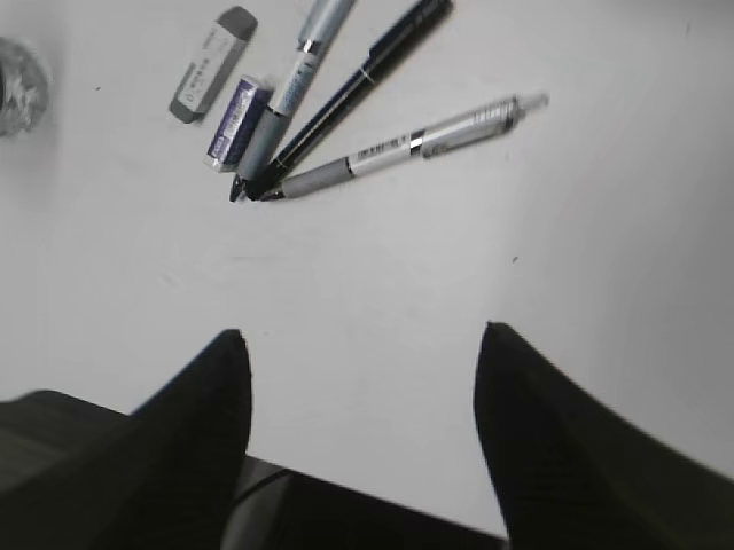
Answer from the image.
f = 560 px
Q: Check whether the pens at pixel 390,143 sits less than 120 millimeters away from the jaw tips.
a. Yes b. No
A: b
